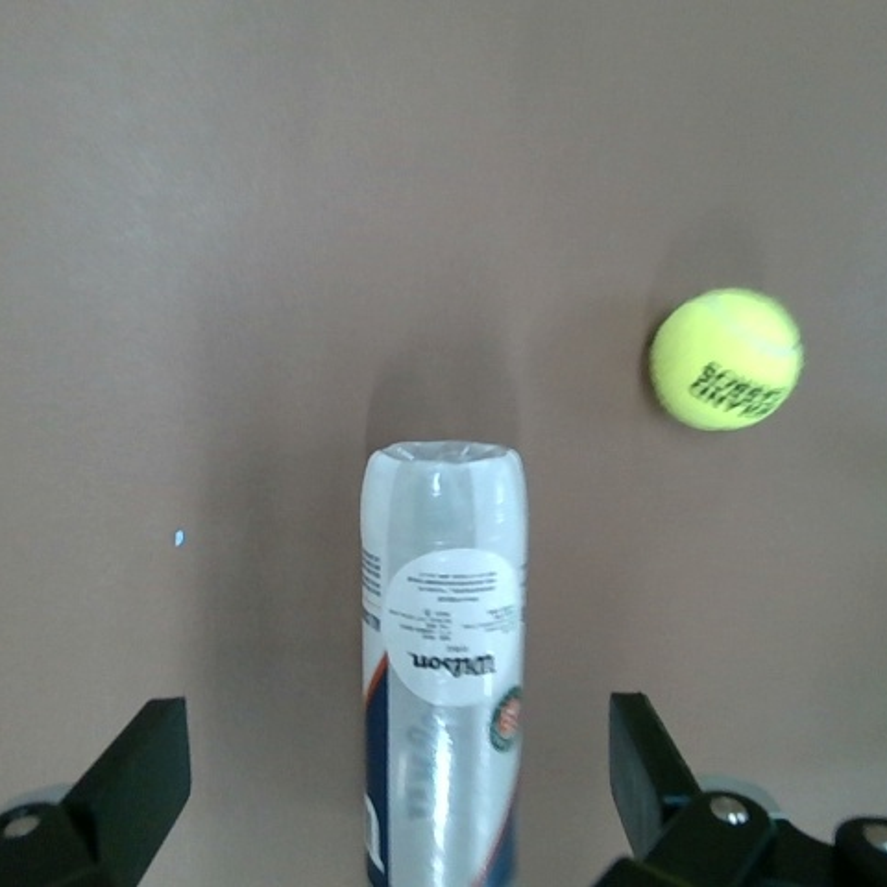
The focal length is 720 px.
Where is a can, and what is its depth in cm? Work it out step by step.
Pixel: (444, 503)
Opposite edges: (364, 664), (522, 664)
Span in pixels = 522 - 364 = 158 px
Real span ~ 6.9 cm
Depth = focal length * real span / span in pixels = 720 * 6.9 / 158 = 31.4 cm
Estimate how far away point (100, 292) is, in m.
0.306
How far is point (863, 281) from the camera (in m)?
0.406
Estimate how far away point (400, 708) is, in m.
0.307
